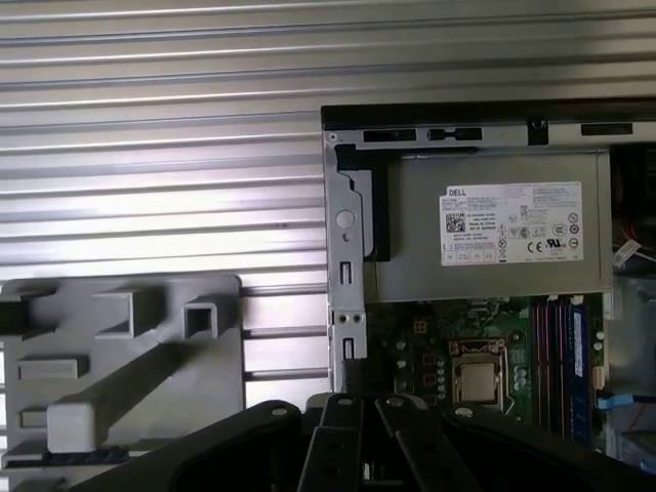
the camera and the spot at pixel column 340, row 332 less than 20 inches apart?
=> yes
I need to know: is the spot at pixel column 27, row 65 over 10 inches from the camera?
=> yes
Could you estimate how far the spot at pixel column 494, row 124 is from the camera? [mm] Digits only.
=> 205
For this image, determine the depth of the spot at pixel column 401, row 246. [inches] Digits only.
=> 8.5
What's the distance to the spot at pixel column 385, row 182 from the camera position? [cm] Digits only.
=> 20.5
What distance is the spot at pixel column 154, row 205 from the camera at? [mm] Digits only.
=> 371
